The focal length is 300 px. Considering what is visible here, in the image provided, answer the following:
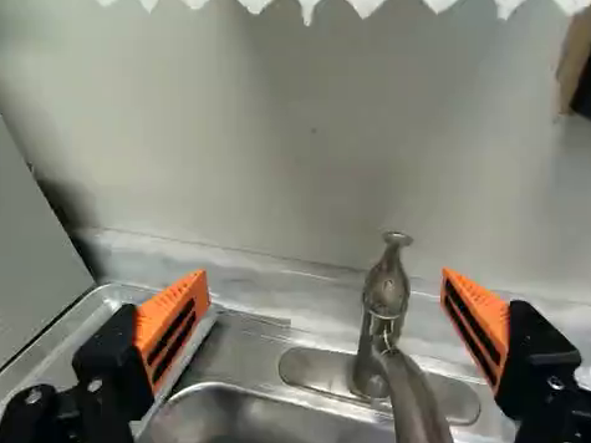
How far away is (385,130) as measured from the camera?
31.7cm

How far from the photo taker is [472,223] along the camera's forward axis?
1.143ft

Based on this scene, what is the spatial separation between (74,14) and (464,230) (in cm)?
53.0

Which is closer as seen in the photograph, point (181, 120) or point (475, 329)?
point (475, 329)

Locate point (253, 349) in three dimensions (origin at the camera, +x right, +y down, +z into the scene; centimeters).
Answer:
(-6.1, 18.9, 45.9)

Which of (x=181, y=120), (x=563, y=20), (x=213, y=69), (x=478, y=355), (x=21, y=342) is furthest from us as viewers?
(x=21, y=342)

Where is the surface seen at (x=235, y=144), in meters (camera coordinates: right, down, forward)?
(-0.075, -0.098, 0.385)

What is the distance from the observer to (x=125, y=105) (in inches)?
15.70

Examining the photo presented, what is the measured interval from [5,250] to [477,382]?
64.2 centimetres

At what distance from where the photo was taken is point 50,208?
0.45 meters

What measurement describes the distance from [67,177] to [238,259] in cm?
31.1

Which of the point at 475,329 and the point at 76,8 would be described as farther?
the point at 76,8

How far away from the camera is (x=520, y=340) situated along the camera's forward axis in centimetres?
10.8

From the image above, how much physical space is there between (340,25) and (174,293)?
273 millimetres

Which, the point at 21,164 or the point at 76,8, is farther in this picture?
the point at 21,164

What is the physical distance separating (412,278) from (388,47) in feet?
0.99

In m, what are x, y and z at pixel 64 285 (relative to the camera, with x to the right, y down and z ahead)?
(-0.356, 0.098, 0.494)

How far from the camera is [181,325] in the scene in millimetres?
158

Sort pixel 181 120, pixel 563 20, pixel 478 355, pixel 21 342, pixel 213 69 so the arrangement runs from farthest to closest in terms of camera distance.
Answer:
pixel 21 342, pixel 181 120, pixel 213 69, pixel 563 20, pixel 478 355

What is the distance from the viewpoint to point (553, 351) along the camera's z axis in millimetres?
101

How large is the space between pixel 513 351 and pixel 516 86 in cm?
26.4

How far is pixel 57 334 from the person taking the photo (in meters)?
0.48

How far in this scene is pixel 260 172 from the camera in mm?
397
